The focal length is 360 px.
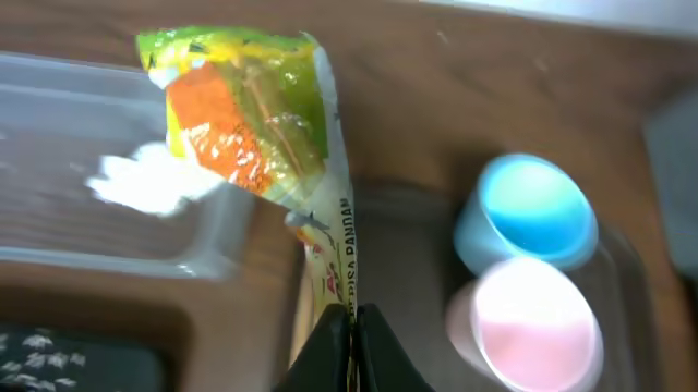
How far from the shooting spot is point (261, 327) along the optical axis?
0.914 feet

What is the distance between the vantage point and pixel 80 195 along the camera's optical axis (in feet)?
0.99

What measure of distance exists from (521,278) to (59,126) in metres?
0.41

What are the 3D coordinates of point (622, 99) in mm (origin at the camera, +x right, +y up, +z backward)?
(300, 108, -389)

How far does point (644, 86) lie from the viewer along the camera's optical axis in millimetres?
398

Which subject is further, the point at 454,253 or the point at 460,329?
the point at 454,253

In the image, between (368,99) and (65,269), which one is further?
(368,99)

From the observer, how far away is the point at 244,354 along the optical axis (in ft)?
0.89

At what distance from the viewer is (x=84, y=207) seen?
300 millimetres

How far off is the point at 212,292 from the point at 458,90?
30.9 centimetres

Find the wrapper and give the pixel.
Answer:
[251, 120]

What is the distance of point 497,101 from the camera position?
375 mm

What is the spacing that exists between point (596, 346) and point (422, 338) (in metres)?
0.12

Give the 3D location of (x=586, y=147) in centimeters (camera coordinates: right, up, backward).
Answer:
(24.2, 5.1, -36.3)

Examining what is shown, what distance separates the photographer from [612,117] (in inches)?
14.93

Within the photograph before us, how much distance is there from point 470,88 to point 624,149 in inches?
6.73

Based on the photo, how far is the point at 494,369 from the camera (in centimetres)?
19.7

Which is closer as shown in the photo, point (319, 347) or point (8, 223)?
point (319, 347)
